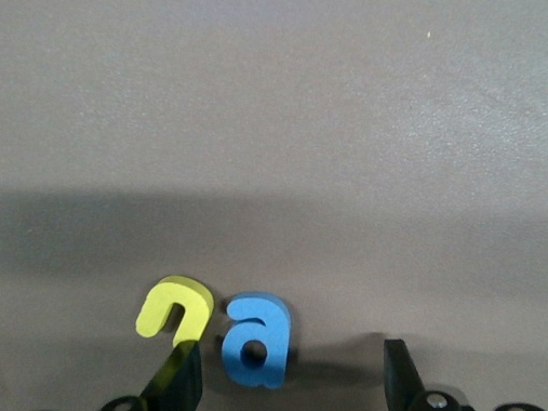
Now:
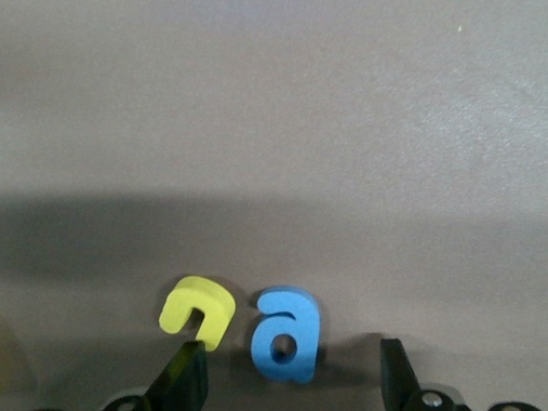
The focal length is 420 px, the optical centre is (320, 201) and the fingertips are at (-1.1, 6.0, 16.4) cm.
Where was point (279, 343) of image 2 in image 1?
[249, 348]
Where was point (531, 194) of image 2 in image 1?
[500, 199]
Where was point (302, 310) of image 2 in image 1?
[271, 317]
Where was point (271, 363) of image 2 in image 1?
[242, 369]
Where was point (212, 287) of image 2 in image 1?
[194, 284]
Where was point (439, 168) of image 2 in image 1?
[408, 173]
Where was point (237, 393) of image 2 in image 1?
[213, 397]
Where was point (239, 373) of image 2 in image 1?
[213, 378]
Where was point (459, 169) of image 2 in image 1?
[429, 174]
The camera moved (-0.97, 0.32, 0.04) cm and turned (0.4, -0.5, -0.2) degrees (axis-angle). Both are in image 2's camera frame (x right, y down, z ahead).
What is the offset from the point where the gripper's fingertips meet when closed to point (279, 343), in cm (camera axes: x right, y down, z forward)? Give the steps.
In image 1: (249, 348)
Lens distortion: small
Corrected for the turn = (249, 348) rotated by (-0.4, 0.5, 0.2) degrees = (252, 351)
Disparity in x = 252 − 279 = -27 px
Pixels from centre = 252 − 320 = -68 px
Depth = (focal length × move right − pixels from centre × move ahead) / disparity = (420 × (-0.97) − (-68) × 0.04) / (-27) = (-407.4 − (-2.72)) / (-27) = -404.68 / (-27) = 15.0 cm
Right of the camera = (x − centre x) × depth / focal length = (279 − 320) × 15.0 / 420 = -1.5 cm
Down from the camera = (y − centre y) × depth / focal length = (343 − 201) × 15.0 / 420 = 5.1 cm
Offset = (right, down, depth) − fingertips = (-1.5, 5.1, 15.0) − (-1.1, 6.0, 16.4) = (-0.4, -0.9, -1.4) cm
If I closed now, would that point be between the fingertips? maybe
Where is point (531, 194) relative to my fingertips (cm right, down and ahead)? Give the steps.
In image 1: (500, 199)
Lens distortion: small
Corrected for the turn = (500, 199) rotated by (-0.4, 0.5, 0.2) degrees = (504, 203)
Disparity in x = 504 − 531 = -27 px
Pixels from centre = 504 − 320 = 184 px
Depth = (focal length × move right − pixels from centre × move ahead) / disparity = (420 × (-0.97) − 184 × 0.04) / (-27) = (-407.4 − 7.36) / (-27) = -414.76 / (-27) = 15.4 cm
Right of the camera = (x − centre x) × depth / focal length = (531 − 320) × 15.4 / 420 = 7.7 cm
Down from the camera = (y − centre y) × depth / focal length = (194 − 201) × 15.4 / 420 = -0.3 cm
Offset = (right, down, depth) − fingertips = (7.7, -0.3, 15.4) − (-1.1, 6.0, 16.4) = (8.8, -6.3, -1.0) cm
If I closed now, would that point be between the fingertips? no
